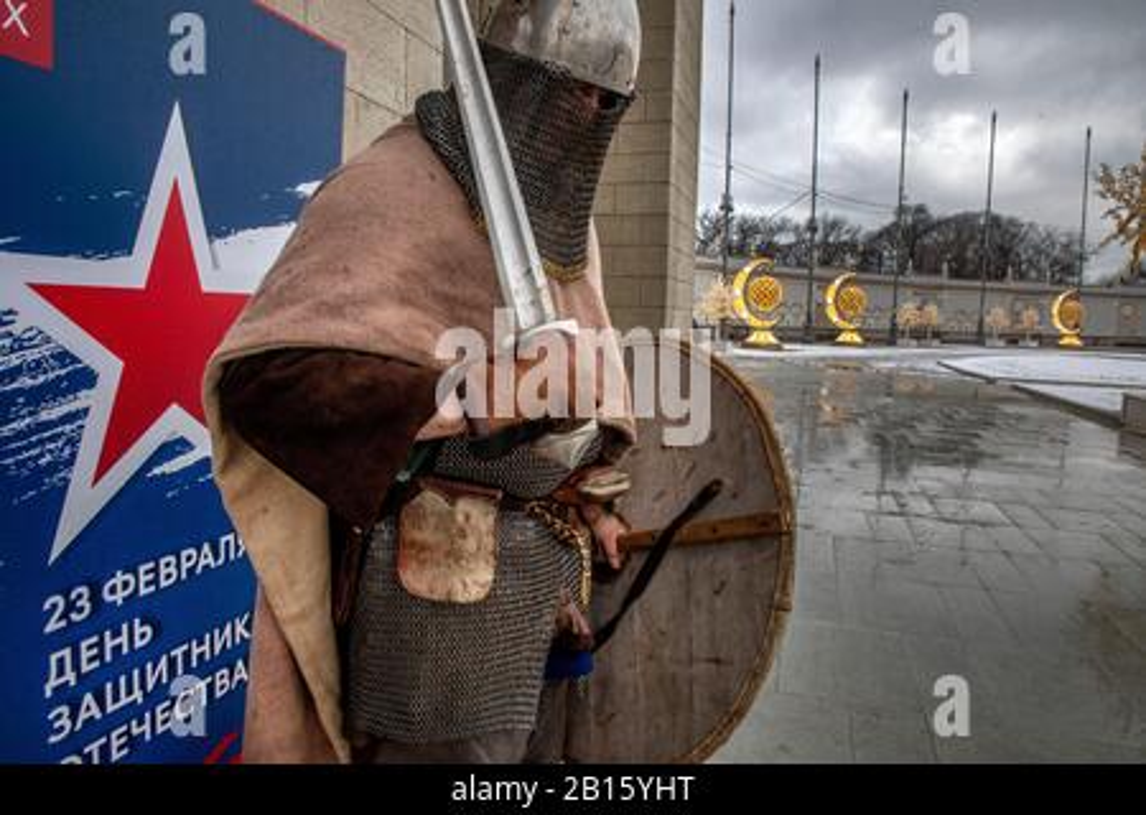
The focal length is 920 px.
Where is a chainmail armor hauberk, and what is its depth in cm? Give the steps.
Position in the image: (454, 640)
Edges: (396, 739), (594, 444)
Size in the image = sqrt((594 - 396)**2 + (739 - 444)**2) = 355 px
Actual size ~ 54.5 cm
Distance = focal length * actual size / size in the image = 920 * 54.5 / 355 = 141.2 cm
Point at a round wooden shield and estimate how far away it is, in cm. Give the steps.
Position in the image: (693, 584)
Edges: (653, 762), (734, 375)
Size in the image = sqrt((734 - 653)**2 + (762 - 375)**2) = 395 px
Actual size ~ 71.0 cm
Distance = focal length * actual size / size in the image = 920 * 71.0 / 395 = 165.4 cm
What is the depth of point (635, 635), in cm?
171.3
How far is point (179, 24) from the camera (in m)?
1.553
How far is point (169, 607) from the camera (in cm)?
163.1
